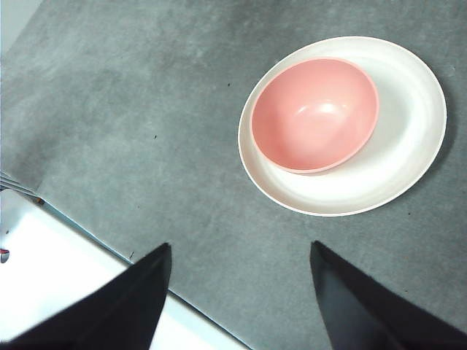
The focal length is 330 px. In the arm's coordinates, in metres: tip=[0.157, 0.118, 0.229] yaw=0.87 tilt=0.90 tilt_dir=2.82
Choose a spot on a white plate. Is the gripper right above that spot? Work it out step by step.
White plate: pixel (408, 139)
Going straight down, the gripper lands at: (337, 299)
Gap right in the picture: about 0.085 m
Gap up in the picture: about 0.144 m
Picture right, in the arm's axes = (cos(yaw), sin(yaw)) = (cos(0.87), sin(0.87)) = (0.645, 0.764)
Picture up, in the arm's axes = (-sin(yaw), cos(yaw)) = (-0.764, 0.645)
Move = gap right * picture right + gap up * picture up = 0.085 * (0.645, 0.764) + 0.144 * (-0.764, 0.645) = (-0.055, 0.158) m
Goal = tip + move = (0.157, 0.118) + (-0.055, 0.158) = (0.102, 0.276) m
Distance to move = sqrt((-0.055)^2 + 0.158^2) = 0.167 m
Lined up (within 0.02 m)? 0.167 >= 0.02, so no
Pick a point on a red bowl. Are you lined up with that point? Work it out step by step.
Red bowl: pixel (315, 116)
Going straight down, the gripper lands at: (337, 299)
Gap right in the picture: about -0.001 m
Gap up in the picture: about 0.194 m
Picture right, in the arm's axes = (cos(yaw), sin(yaw)) = (cos(0.87), sin(0.87)) = (0.645, 0.764)
Picture up, in the arm's axes = (-sin(yaw), cos(yaw)) = (-0.764, 0.645)
Move = gap right * picture right + gap up * picture up = -0.001 * (0.645, 0.764) + 0.194 * (-0.764, 0.645) = (-0.149, 0.124) m
Goal = tip + move = (0.157, 0.118) + (-0.149, 0.124) = (0.008, 0.242) m
Distance to move = sqrt((-0.149)^2 + 0.124^2) = 0.194 m
Lined up (within 0.02 m)? 0.194 >= 0.02, so no
